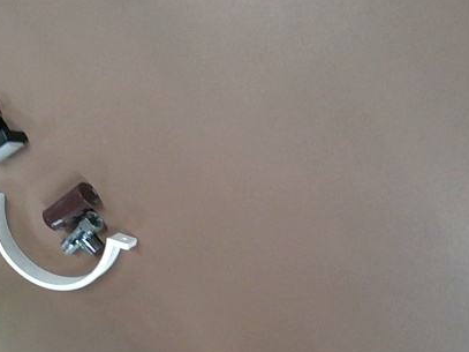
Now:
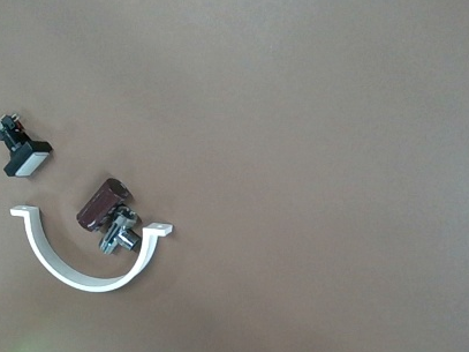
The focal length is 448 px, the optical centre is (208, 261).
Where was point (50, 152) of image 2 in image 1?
[25, 143]
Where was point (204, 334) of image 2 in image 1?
[151, 346]
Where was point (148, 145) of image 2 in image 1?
[125, 158]
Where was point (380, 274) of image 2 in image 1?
[326, 321]
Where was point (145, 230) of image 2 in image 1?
[109, 240]
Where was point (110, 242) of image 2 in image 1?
[72, 244]
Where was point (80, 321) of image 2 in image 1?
[29, 312]
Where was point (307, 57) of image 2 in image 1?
[294, 108]
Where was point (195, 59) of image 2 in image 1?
[186, 85]
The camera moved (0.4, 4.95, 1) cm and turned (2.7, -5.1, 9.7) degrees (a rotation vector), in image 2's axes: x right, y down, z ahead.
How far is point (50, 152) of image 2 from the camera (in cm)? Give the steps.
In image 1: (25, 143)
Lens distortion: small
Without the rotation = (25, 143) rotated by (-2.7, 5.1, -9.7) degrees = (57, 196)
Parallax in y = 196 - 152 = 44 px
Pixels from centre = 196 - 261 = -65 px
Depth = (focal length × move down - pixels from centre × move ahead) / parallax = (448 × 4.95 - (-65) × 1) / 44 = (2217.6 - (-65)) / 44 = 2282.6 / 44 = 51.9 cm
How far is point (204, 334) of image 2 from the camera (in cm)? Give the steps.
In image 1: (151, 346)
Lens distortion: small
Without the rotation = (151, 346) rotated by (-2.7, 5.1, -9.7) degrees = (208, 373)
Parallax in y = 373 - 334 = 39 px
Pixels from centre = 373 - 261 = 112 px
Depth = (focal length × move down - pixels from centre × move ahead) / parallax = (448 × 4.95 - 112 × 1) / 39 = (2217.6 - 112) / 39 = 2105.6 / 39 = 54.0 cm
